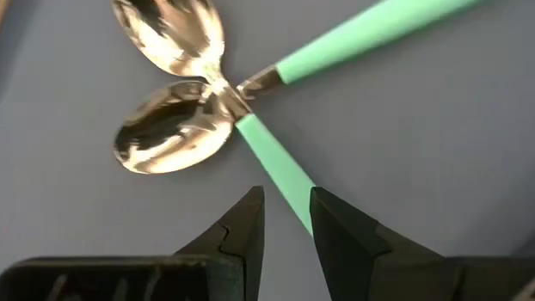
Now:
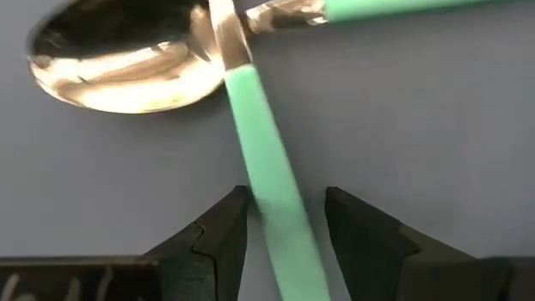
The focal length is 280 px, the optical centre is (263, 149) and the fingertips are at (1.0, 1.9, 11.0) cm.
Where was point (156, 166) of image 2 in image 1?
[201, 202]
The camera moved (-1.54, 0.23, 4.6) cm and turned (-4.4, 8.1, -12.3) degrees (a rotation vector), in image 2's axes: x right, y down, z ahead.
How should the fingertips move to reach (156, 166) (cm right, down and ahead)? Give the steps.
In image 1: (201, 202)
Lens distortion: small
Without the rotation = (201, 202) rotated by (4.4, -8.1, 12.3) degrees = (151, 163)
Parallax in x = 151 - 156 = -5 px, too small to triangulate
Estimated depth ~ 10.2 cm
Right of the camera = (x - centre x) * depth / focal length = (156 - 263) * 10.2 / 280 = -3.9 cm
Down from the camera = (y - centre y) * depth / focal length = (166 - 149) * 10.2 / 280 = 0.6 cm
From the fingertips = (right, down, depth) - fingertips = (-3.9, 0.6, 10.2) - (1.0, 1.9, 11.0) = (-4.9, -1.3, -0.8) cm
If I closed now, would that point be between the fingertips? maybe
